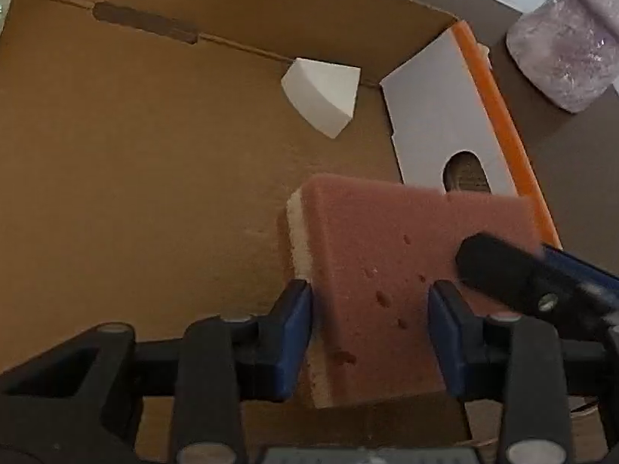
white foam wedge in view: True
